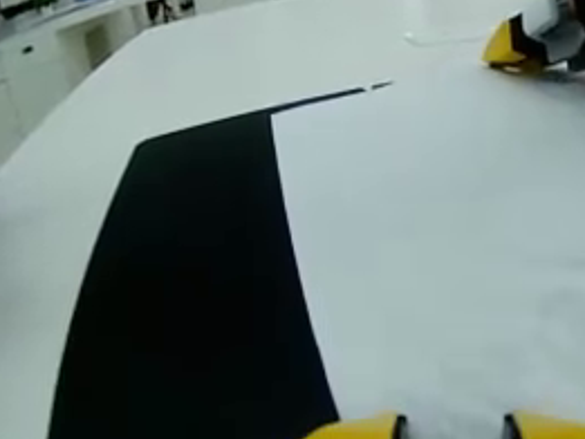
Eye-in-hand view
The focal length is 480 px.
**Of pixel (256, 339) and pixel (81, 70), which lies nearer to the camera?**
pixel (256, 339)

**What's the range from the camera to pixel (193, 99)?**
418 millimetres

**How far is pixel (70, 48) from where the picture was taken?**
2280 millimetres

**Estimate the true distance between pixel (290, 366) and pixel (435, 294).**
56 millimetres

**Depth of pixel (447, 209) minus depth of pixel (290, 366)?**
43 millimetres

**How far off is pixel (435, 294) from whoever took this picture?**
157 millimetres

